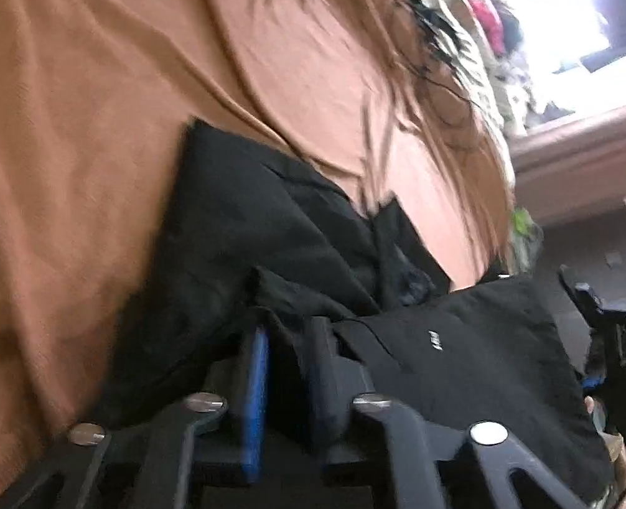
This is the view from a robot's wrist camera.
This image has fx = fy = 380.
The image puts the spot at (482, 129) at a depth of 0.86 metres.
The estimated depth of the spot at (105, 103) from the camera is 0.17 metres.
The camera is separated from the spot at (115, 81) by 0.18 metres.
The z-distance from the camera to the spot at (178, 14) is 0.24 metres.
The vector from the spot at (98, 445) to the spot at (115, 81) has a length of 0.19 metres.
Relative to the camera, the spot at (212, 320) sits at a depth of 0.18 metres.
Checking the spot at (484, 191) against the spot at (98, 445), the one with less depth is the spot at (98, 445).
